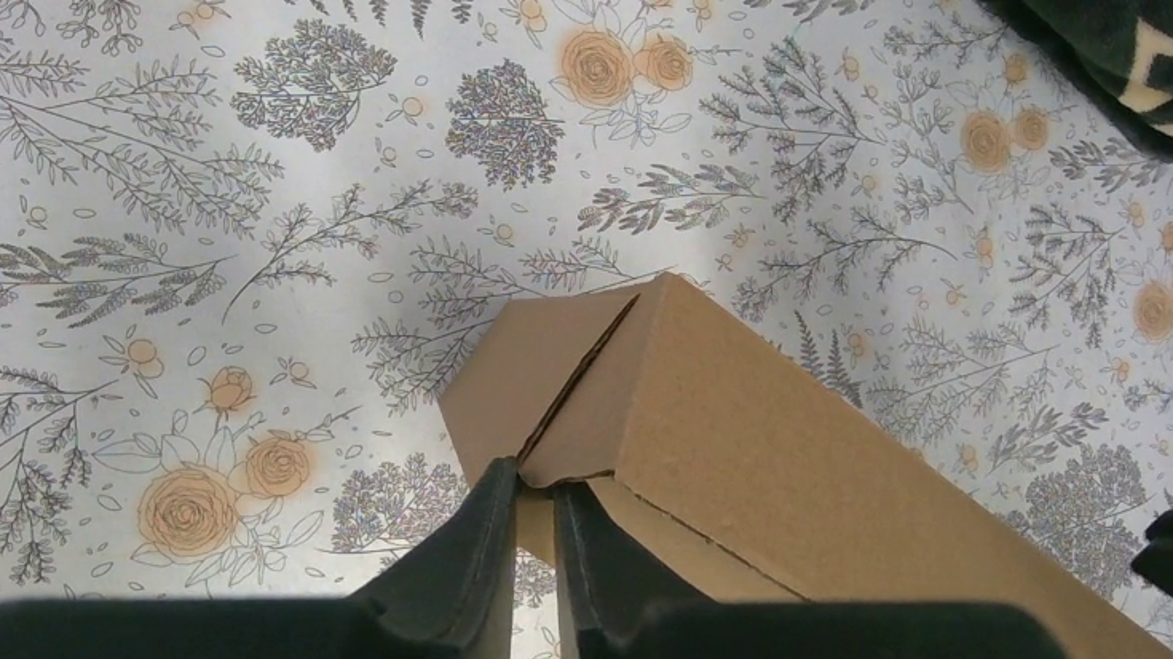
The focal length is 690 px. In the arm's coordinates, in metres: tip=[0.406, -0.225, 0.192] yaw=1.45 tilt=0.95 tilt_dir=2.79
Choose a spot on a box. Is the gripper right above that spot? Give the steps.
Box: pixel (618, 383)
Going straight down, the gripper lands at: (423, 443)
Error right in the image ≈ 0.013 m
Error up in the image ≈ 0.020 m
Image right, in the arm's axes = (cos(yaw), sin(yaw)) = (cos(1.45), sin(1.45)) = (0.121, 0.993)
Image up, in the arm's axes = (-sin(yaw), cos(yaw)) = (-0.993, 0.121)
Move = error right * image right + error up * image up = 0.013 * (0.121, 0.993) + 0.020 * (-0.993, 0.121) = (-0.018, 0.015) m
Goal = tip + move = (0.406, -0.225) + (-0.018, 0.015) = (0.388, -0.210) m
Length of the move = sqrt((-0.018)^2 + 0.015^2) = 0.023 m
Lined up (within 0.02 m)? 0.023 >= 0.02, so no
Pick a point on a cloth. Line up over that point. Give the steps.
Cloth: pixel (224, 200)
Going straight down, the gripper lands at: (423, 443)
Error right in the image ≈ -0.090 m
Error up in the image ≈ 0.107 m
Image right, in the arm's axes = (cos(yaw), sin(yaw)) = (cos(1.45), sin(1.45)) = (0.121, 0.993)
Image up, in the arm's axes = (-sin(yaw), cos(yaw)) = (-0.993, 0.121)
Move = error right * image right + error up * image up = -0.090 * (0.121, 0.993) + 0.107 * (-0.993, 0.121) = (-0.117, -0.076) m
Goal = tip + move = (0.406, -0.225) + (-0.117, -0.076) = (0.289, -0.301) m
Length of the move = sqrt((-0.117)^2 + (-0.076)^2) = 0.140 m
Lined up already (within 0.02 m)? 0.140 >= 0.02, so no
